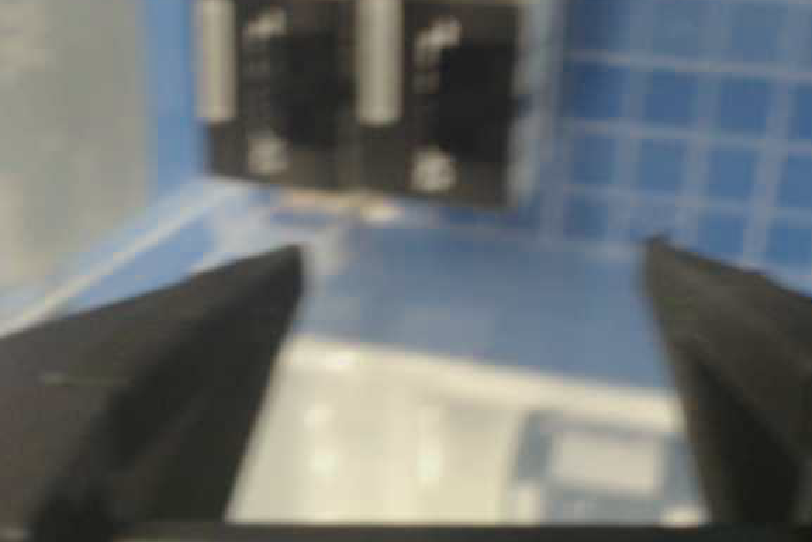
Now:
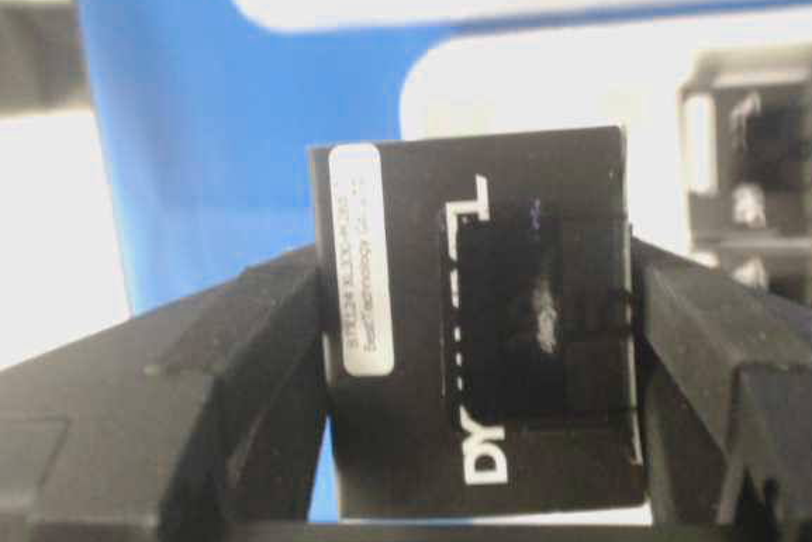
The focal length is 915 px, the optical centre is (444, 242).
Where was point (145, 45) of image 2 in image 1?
out of view
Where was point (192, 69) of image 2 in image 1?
out of view
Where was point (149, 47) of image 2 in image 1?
out of view
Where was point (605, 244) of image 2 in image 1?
moved
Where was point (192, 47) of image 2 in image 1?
out of view
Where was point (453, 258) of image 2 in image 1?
out of view
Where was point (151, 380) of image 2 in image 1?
on the gripper
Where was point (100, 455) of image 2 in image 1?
on the gripper
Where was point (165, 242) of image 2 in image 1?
out of view
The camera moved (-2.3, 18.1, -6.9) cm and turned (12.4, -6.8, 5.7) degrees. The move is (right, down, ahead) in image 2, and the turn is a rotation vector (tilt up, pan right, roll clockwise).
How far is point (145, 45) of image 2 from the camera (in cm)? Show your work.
Match in image 1: out of view, so can't triangulate
Depth ≈ 47.2 cm
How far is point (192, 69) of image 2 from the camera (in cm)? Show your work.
Match in image 1: out of view, so can't triangulate
Depth ≈ 46.5 cm
